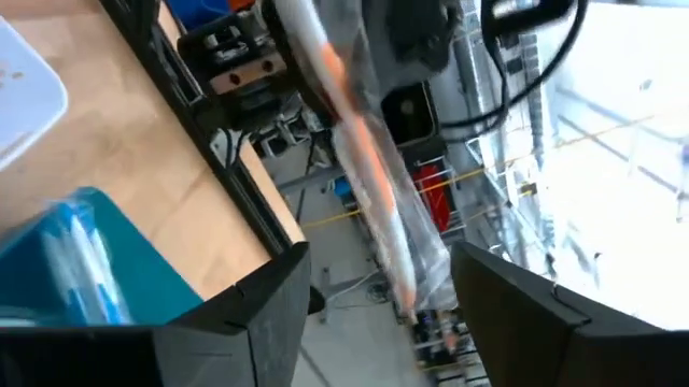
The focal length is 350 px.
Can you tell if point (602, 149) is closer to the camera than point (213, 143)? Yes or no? No
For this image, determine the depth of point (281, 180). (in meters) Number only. 3.07
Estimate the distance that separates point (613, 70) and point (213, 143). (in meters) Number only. 3.98
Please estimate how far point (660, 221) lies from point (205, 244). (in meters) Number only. 4.03
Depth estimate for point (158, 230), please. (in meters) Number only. 0.41
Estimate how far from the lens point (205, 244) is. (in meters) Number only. 0.49
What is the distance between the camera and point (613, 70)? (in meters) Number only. 3.24
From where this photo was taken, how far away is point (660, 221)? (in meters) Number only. 3.12
